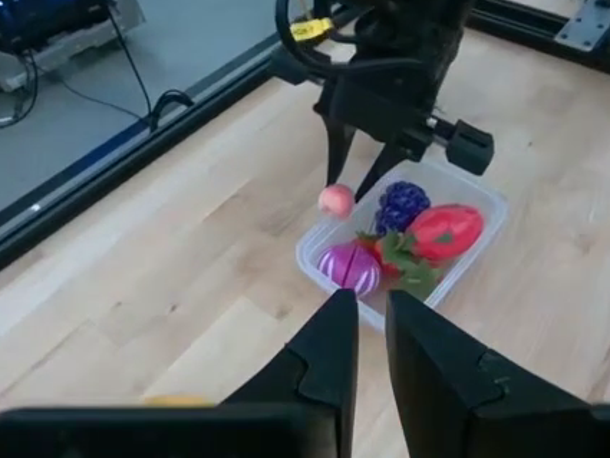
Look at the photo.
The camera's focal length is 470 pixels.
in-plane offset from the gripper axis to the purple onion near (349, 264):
right 0.3 cm and down 10.0 cm
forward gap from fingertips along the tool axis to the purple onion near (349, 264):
25.4 cm
